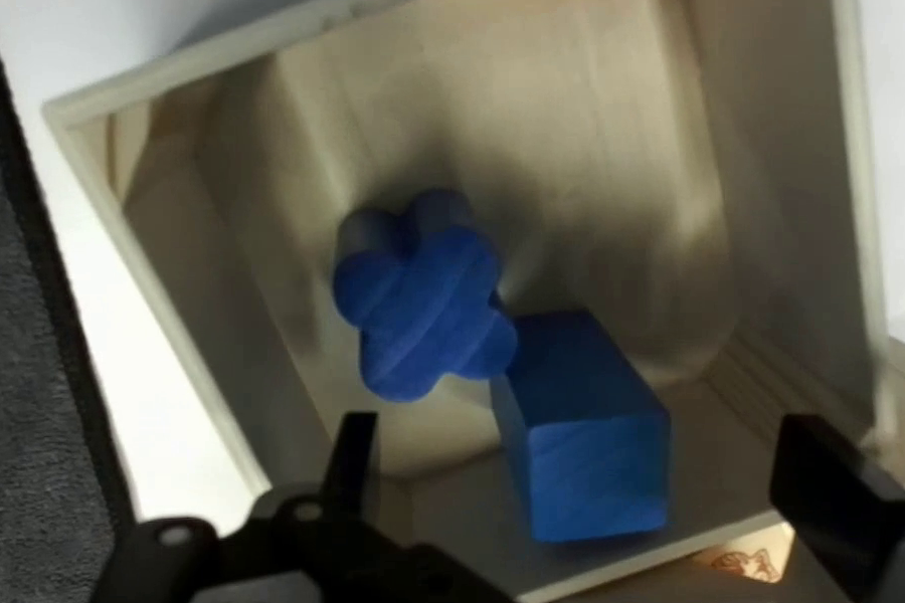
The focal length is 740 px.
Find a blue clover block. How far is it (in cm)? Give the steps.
Position in the image: (416, 270)
Endpoints: (344, 317), (499, 272)
Span in the image = sqrt((499 - 344)^2 + (317 - 272)^2) = 161 px
Real span ≈ 3.4 cm
Depth = focal length * real span / span in the image = 740 * 3.4 / 161 = 15.6 cm
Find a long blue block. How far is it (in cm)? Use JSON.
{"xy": [582, 416], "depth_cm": 15.4}
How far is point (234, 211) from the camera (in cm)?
18.4
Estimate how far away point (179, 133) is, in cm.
14.8
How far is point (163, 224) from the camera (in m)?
0.141
